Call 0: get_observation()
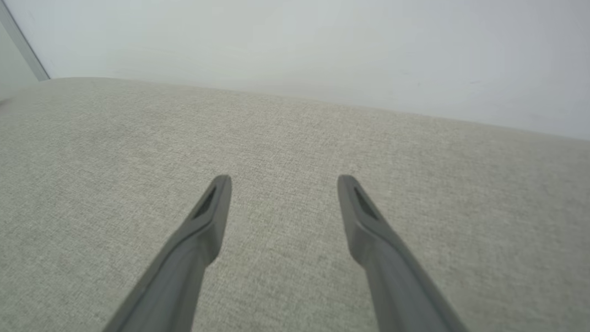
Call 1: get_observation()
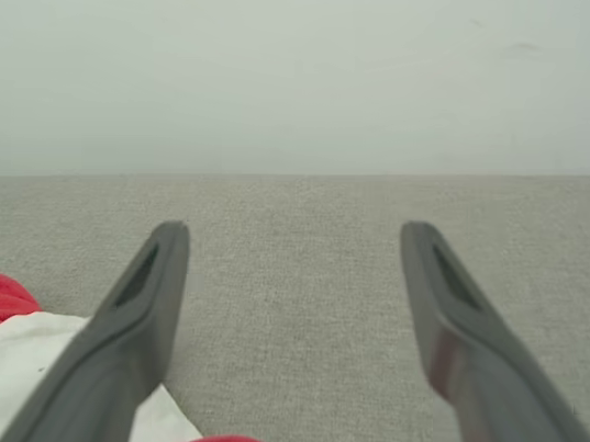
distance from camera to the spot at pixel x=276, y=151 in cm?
63.4 centimetres
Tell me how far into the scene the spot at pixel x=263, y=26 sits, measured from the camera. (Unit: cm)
55.8 centimetres
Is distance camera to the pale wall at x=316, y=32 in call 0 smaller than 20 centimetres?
no
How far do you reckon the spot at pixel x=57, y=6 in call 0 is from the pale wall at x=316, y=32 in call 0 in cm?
62.2 centimetres
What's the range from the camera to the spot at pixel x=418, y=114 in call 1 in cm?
59.2 centimetres
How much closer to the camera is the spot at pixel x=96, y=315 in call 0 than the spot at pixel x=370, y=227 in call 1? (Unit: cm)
26.1 centimetres
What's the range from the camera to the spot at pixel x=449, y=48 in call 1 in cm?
55.1 centimetres
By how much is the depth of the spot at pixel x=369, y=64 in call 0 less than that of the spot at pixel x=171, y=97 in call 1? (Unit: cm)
20.4 centimetres
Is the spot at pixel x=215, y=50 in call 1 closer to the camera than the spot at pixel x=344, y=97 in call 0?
no
